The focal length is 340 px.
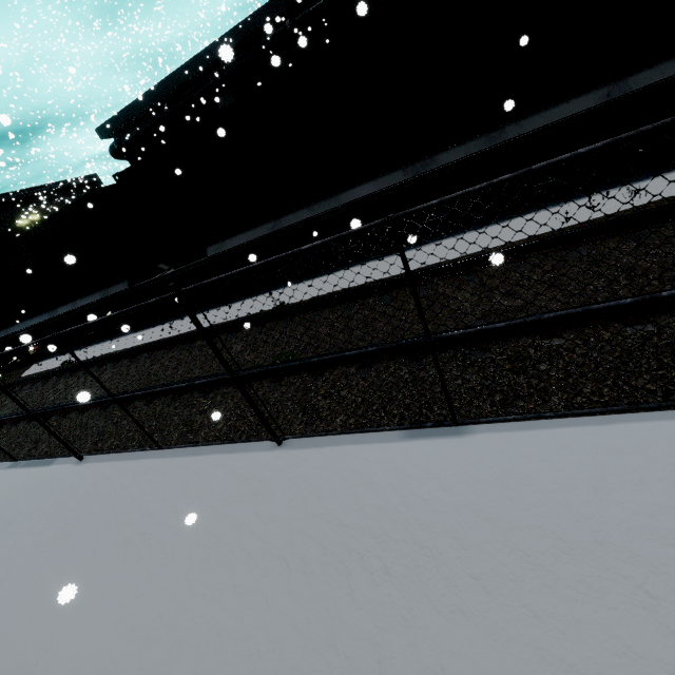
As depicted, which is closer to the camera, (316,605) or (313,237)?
(316,605)

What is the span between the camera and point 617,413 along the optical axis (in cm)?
278

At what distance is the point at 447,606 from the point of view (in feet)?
7.53

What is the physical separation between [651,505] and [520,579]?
972mm

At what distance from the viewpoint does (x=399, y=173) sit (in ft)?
22.5

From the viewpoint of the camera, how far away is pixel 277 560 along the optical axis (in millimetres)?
3256

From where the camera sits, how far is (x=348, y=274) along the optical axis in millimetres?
7918

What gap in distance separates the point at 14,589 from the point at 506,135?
10.0 metres

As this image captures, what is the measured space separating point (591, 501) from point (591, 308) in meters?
1.33

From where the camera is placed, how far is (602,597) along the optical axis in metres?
1.98

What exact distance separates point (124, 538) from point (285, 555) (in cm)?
247

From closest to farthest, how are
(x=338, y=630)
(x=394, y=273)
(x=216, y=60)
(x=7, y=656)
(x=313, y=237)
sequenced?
(x=338, y=630), (x=7, y=656), (x=394, y=273), (x=313, y=237), (x=216, y=60)

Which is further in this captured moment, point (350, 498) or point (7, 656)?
point (7, 656)

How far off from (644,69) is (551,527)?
7.05m

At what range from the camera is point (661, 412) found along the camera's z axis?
2660 mm

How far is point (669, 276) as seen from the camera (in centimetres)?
371

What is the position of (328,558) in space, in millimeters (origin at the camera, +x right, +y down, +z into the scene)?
(-81, 1986, 3033)

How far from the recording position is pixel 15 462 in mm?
6855

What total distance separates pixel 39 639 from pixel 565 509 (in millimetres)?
5257

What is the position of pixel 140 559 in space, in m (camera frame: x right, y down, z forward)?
(-2.29, 2.58, 3.93)

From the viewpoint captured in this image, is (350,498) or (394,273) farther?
(394,273)

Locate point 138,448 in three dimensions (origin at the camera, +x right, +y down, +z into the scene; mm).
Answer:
(-3129, 1751, 5312)

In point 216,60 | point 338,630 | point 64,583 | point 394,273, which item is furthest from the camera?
point 216,60
